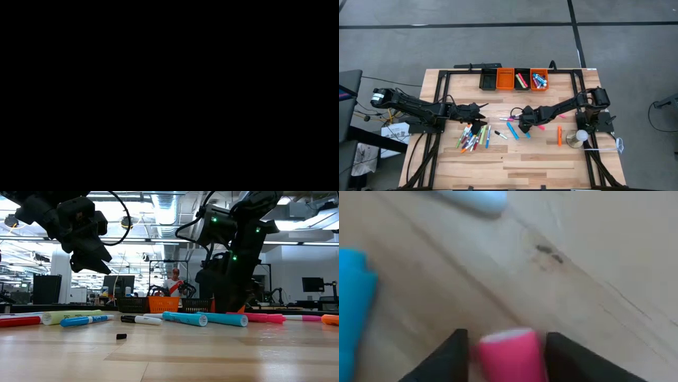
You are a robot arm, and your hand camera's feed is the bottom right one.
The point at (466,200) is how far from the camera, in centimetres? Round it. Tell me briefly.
The camera sees the point at (466,200) at a depth of 10 centimetres.
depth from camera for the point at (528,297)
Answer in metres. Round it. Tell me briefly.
Relative to the camera, the point at (528,297) sits at a depth of 0.11 metres.
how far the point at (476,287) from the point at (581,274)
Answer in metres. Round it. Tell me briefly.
The point at (581,274) lies at a distance from the point at (476,287) of about 0.04 metres.
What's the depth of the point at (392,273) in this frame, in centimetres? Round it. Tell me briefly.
The point at (392,273) is at a depth of 10 centimetres.
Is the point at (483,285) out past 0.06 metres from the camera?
Yes.
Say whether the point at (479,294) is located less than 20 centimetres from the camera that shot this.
Yes.
